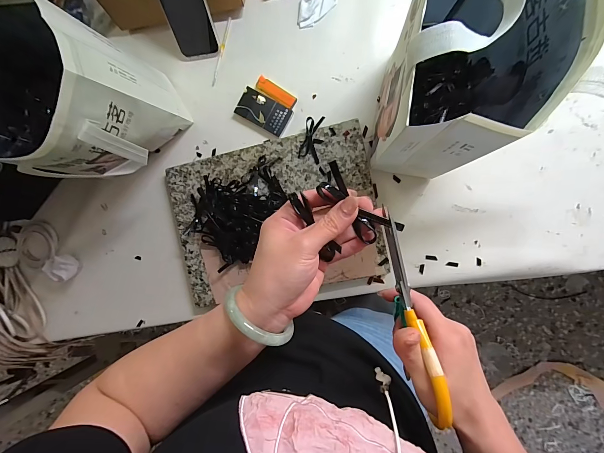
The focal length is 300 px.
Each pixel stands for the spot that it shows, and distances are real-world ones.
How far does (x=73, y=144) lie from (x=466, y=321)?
1344 mm

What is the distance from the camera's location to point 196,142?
1.950 ft

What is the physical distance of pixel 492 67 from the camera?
0.416 m

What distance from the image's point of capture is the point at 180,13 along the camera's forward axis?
2.141ft

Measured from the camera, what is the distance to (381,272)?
0.537m

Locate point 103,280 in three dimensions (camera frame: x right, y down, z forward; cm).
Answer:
(-42.9, 11.7, 65.4)

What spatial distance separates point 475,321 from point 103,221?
4.265 feet

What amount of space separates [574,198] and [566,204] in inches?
0.58

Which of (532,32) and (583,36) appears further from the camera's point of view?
(532,32)

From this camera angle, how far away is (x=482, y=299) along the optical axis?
1.193 meters

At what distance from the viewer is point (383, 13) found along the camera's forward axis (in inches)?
20.81

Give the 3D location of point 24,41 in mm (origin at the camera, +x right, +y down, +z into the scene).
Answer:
(-382, -256, 418)

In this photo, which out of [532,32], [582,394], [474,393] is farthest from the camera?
[582,394]

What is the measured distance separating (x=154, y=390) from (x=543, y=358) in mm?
1443

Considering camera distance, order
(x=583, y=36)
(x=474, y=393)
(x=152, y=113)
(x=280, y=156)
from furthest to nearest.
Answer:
(x=280, y=156)
(x=152, y=113)
(x=583, y=36)
(x=474, y=393)

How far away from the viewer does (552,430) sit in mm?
1173

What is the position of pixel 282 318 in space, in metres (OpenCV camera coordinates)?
(-0.017, 0.079, 0.260)

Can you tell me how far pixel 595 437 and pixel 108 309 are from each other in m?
1.723

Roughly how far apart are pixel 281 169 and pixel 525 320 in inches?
46.94

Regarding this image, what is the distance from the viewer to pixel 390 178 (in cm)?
55.0

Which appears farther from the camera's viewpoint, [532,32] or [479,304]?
[479,304]

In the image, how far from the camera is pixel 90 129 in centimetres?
36.6

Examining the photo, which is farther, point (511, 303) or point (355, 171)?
point (511, 303)
